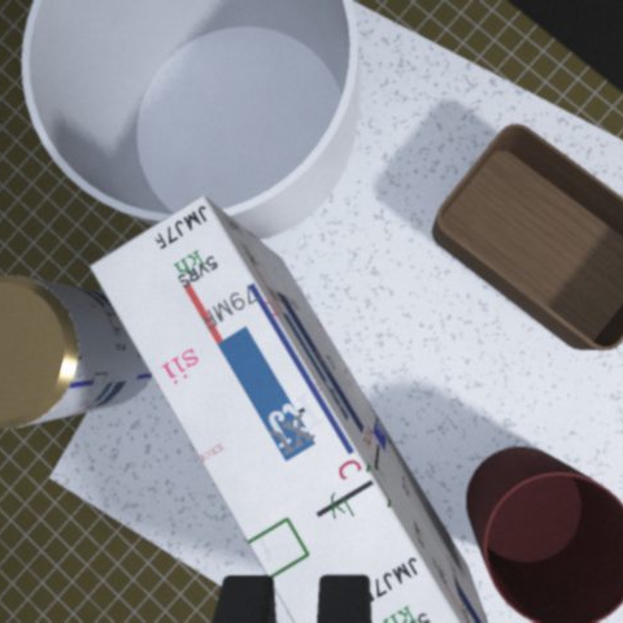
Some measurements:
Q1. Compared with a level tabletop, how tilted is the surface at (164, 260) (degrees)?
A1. 0 deg

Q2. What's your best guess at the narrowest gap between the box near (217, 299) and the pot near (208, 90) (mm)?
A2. 6 millimetres

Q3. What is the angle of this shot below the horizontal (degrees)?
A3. 82 deg

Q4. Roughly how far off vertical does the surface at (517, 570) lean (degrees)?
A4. 2 deg

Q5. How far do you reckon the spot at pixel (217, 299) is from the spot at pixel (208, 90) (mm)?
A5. 230 millimetres

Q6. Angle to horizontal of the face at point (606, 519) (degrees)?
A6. 89 deg

